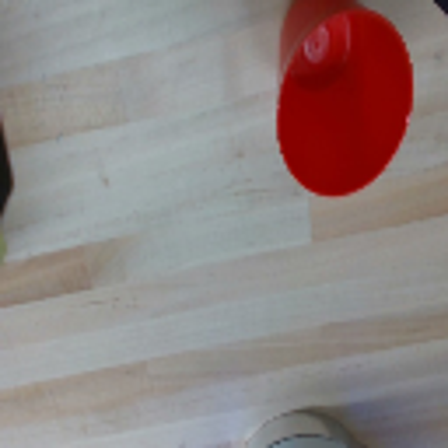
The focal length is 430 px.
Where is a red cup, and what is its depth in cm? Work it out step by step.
Position in the image: (344, 99)
Edges: (281, 98), (411, 98)
Apparent span = 411 - 281 = 130 px
Physical span ≈ 8.6 cm
Distance = focal length × physical span / apparent span = 430 × 8.6 / 130 = 28.4 cm
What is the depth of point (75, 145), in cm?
33.7
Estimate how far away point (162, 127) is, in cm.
33.2
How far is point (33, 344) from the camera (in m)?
0.413
